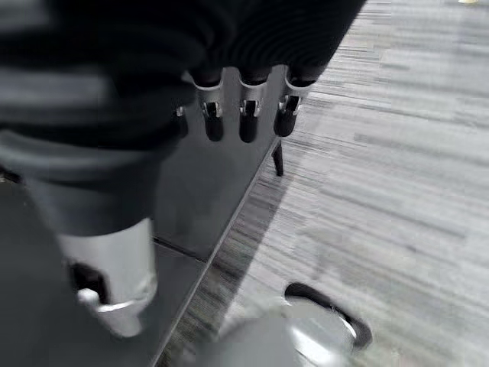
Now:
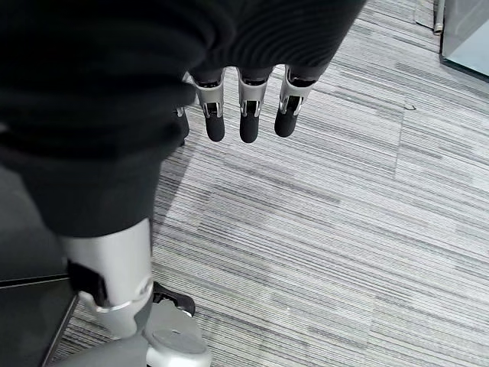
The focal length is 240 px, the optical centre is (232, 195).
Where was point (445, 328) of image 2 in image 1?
out of view
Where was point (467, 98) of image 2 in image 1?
out of view
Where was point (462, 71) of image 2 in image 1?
out of view
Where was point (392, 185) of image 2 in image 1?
out of view
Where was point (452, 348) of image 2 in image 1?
out of view
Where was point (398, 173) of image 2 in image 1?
out of view
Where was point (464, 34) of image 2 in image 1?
out of view
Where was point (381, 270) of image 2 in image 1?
out of view
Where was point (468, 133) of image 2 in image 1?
out of view
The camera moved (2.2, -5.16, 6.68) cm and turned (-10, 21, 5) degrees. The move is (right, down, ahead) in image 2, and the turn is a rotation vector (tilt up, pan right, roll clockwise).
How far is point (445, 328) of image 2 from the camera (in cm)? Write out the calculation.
In image 1: out of view, so can't triangulate
Estimated depth ≈ 55.4 cm
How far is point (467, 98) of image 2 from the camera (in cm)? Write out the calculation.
In image 1: out of view, so can't triangulate
Estimated depth ≈ 75.4 cm
